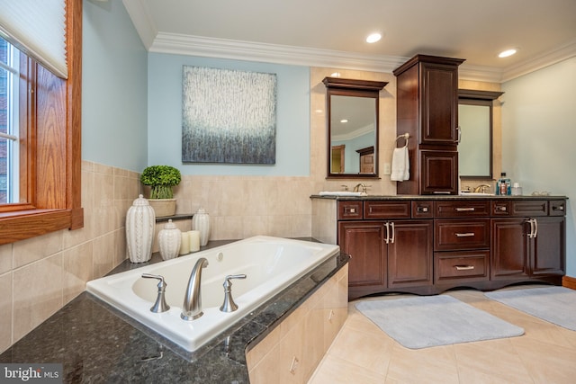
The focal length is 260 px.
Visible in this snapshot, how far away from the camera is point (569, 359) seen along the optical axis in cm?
150

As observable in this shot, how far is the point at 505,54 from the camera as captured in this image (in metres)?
2.79

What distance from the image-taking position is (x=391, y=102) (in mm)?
2914

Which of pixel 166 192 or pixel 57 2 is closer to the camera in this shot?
pixel 57 2

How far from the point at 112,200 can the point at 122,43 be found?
3.52 ft

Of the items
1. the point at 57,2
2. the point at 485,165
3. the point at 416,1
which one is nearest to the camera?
the point at 57,2

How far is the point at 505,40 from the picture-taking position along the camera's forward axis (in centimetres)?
251

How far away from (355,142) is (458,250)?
141 cm

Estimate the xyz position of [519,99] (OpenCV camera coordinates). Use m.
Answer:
(2.70, -1.08, 3.06)

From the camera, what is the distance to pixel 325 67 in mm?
2770

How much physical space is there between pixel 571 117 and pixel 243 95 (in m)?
3.26

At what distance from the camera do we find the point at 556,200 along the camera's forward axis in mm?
2588

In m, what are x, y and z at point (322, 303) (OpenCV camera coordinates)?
(0.19, 0.62, 1.45)

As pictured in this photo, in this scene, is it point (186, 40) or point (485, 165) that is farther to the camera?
point (485, 165)

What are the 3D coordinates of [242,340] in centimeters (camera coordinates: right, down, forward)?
(-14, 44, 78)

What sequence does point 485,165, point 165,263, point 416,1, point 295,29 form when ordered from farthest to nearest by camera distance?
point 485,165
point 295,29
point 416,1
point 165,263

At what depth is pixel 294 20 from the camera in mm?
2193

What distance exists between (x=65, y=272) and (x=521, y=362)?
2319mm

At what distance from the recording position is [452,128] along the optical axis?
2.68m

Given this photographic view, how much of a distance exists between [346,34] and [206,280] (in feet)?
7.83

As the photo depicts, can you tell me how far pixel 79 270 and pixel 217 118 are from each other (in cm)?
172

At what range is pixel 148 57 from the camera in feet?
7.96

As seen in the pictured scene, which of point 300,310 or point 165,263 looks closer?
point 300,310
